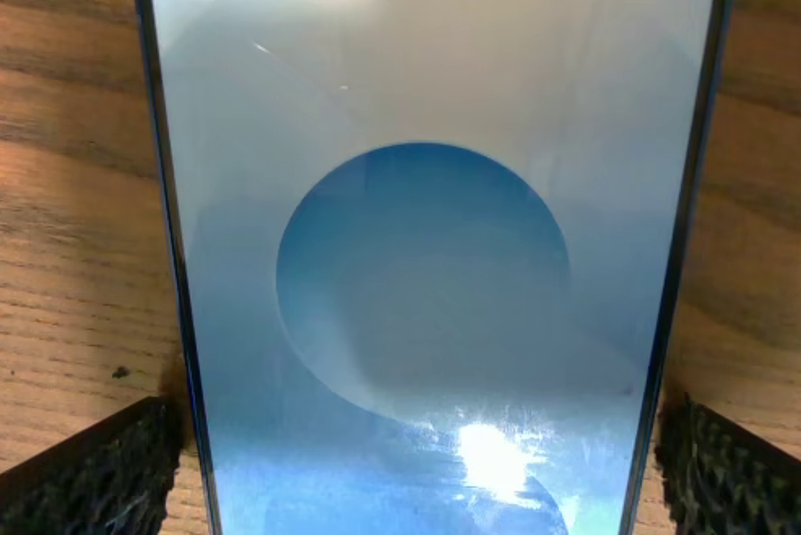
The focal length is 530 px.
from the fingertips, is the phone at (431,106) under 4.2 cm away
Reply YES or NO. NO
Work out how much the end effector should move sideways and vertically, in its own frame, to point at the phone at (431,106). 0.2 cm to the right, then 5.7 cm up
